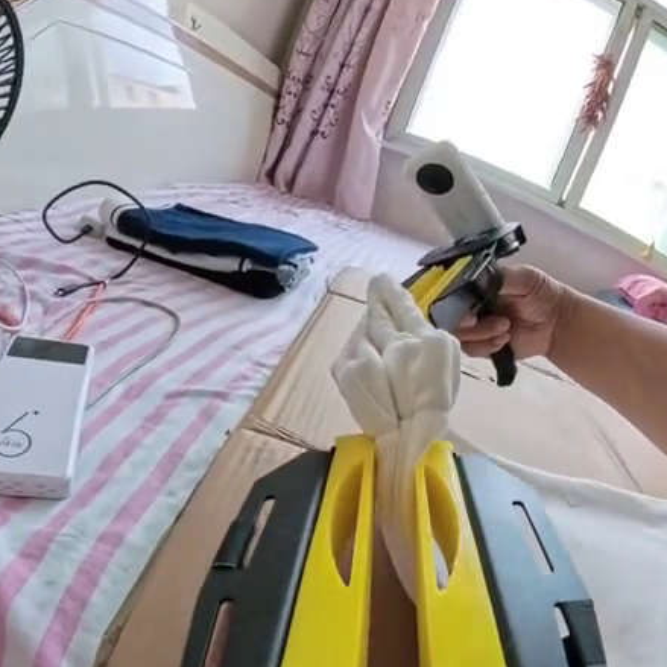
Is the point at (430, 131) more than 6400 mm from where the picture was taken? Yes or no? no
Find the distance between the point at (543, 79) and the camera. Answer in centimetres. It's about 281.5 cm away.
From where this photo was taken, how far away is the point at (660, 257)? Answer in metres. The depth is 2.939 m.
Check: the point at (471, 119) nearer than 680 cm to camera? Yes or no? yes
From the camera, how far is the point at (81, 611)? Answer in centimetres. Roughly 23.7 cm.
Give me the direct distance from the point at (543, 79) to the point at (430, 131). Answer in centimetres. ~97.7 cm
